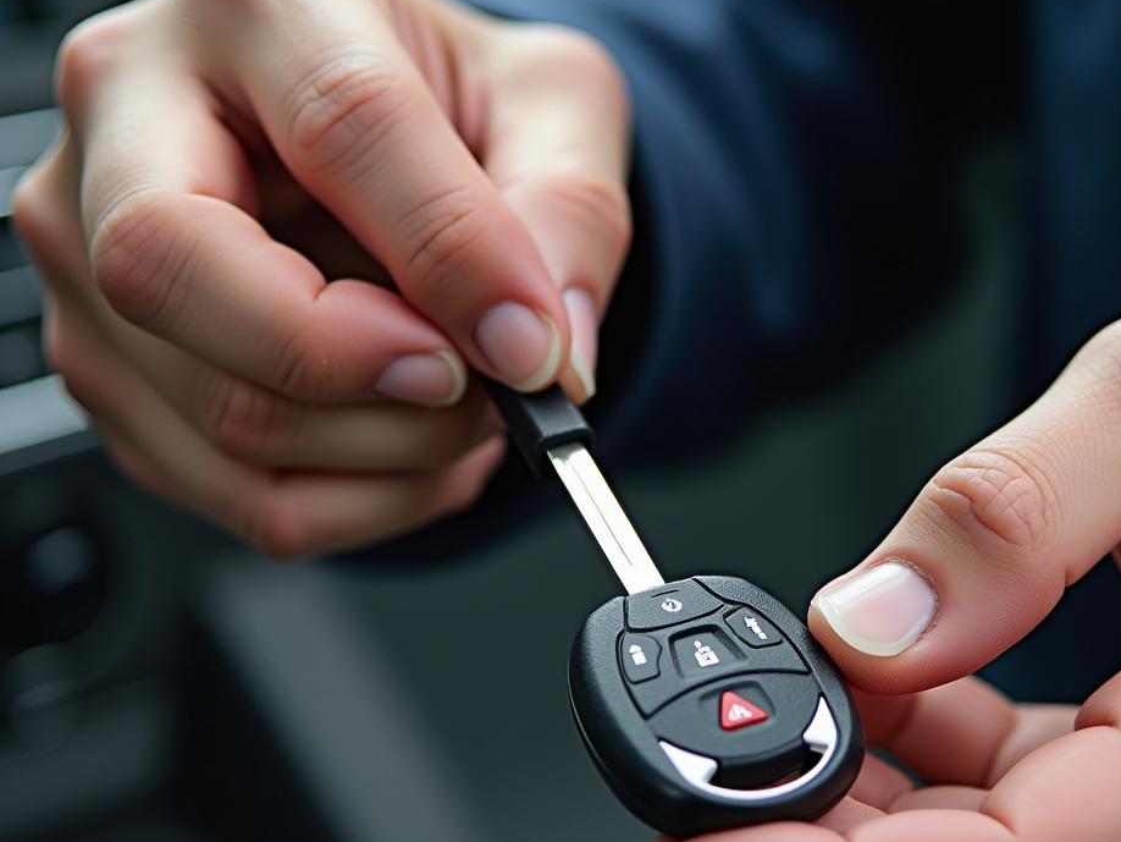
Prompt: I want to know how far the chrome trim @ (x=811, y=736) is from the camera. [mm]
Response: About 369 mm.

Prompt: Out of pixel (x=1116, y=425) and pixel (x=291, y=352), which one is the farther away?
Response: Pixel (x=291, y=352).

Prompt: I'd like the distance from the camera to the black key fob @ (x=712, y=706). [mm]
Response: About 374 mm.

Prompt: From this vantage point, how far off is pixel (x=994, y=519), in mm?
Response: About 373 mm.

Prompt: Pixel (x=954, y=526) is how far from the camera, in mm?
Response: About 377 mm.

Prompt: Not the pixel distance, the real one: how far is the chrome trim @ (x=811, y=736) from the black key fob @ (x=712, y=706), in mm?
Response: About 16 mm.

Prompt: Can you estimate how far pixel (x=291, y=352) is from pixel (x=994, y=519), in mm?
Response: About 143 mm.

